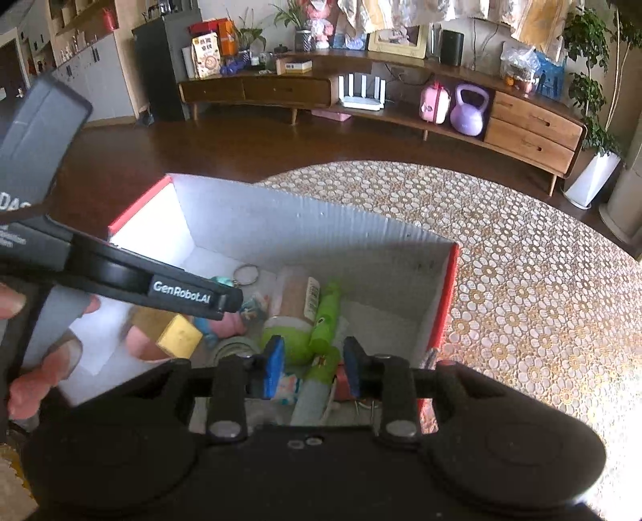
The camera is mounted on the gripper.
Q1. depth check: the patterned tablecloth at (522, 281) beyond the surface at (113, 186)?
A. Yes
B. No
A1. B

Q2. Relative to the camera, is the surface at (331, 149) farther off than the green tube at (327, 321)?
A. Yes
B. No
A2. A

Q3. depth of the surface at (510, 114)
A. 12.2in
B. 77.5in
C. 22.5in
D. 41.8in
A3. D

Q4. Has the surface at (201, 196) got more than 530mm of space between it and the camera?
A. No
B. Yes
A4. A

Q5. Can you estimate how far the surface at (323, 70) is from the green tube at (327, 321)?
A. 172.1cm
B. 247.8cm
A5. A

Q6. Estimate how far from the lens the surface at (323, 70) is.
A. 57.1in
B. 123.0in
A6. A

